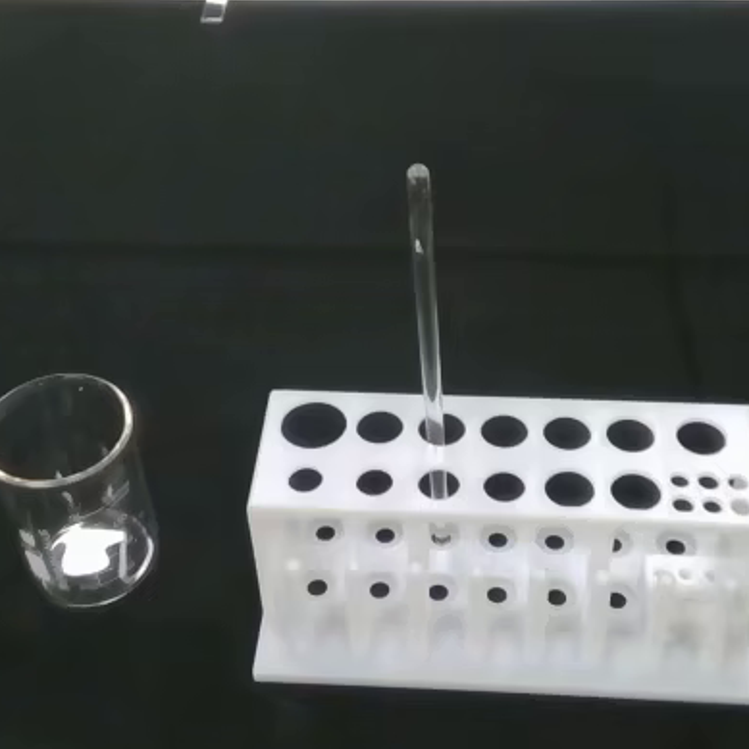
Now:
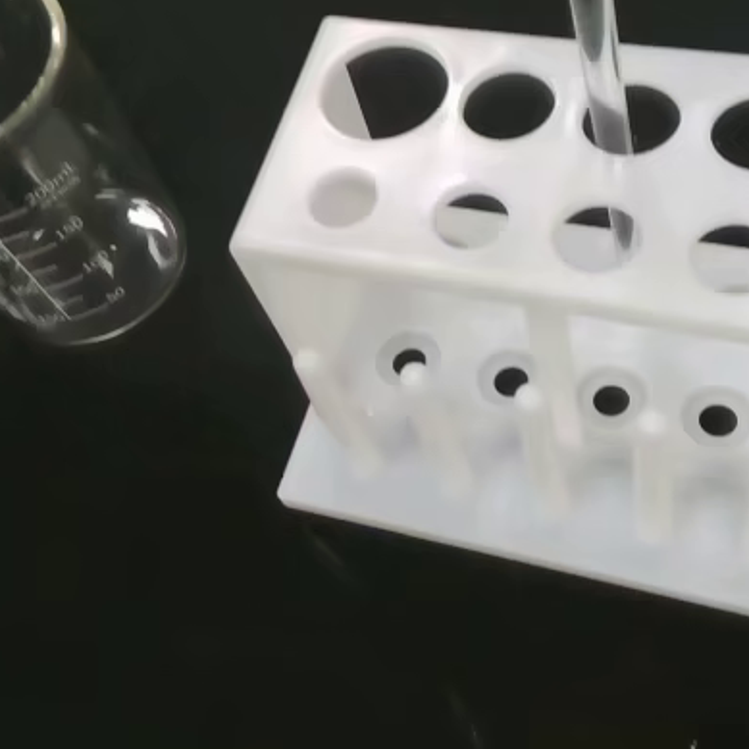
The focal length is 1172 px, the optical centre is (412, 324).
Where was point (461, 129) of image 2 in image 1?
[358, 439]
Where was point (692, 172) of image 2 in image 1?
[475, 450]
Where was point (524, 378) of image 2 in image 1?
[387, 587]
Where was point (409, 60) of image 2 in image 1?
[321, 411]
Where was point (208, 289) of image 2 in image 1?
[179, 563]
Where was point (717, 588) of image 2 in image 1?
[513, 679]
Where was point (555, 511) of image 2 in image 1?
[420, 652]
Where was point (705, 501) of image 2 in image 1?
[499, 636]
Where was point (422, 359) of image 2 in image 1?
[324, 585]
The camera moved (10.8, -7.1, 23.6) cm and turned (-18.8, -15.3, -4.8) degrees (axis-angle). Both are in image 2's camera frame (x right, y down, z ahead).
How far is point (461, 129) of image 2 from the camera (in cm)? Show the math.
Same point in image 1: (358, 439)
Lens distortion: small
With the camera's turn undone = (358, 439) rotated by (18.8, 15.3, 4.8) degrees = (687, 54)
Parallax in x = 687 - 461 = 226 px
Pixels from centre = 687 - 412 = 275 px
Depth = (focal length · move right - pixels from centre · move ahead) / parallax = (1172 · 10.8 - 275 · 23.6) / 226 = (12657.6 - 6490) / 226 = 6167.6 / 226 = 27.3 cm
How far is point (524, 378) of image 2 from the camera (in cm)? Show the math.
Same point in image 1: (387, 587)
Lens distortion: small
With the camera's turn undone = (387, 587) rotated by (18.8, 15.3, 4.8) degrees = (700, 208)
Parallax in x = 700 - 524 = 176 px
Pixels from centre = 700 - 412 = 288 px
Depth = (focal length · move right - pixels from centre · move ahead) / parallax = (1172 · 10.8 - 288 · 23.6) / 176 = (12657.6 - 6796.8) / 176 = 5860.8 / 176 = 33.3 cm
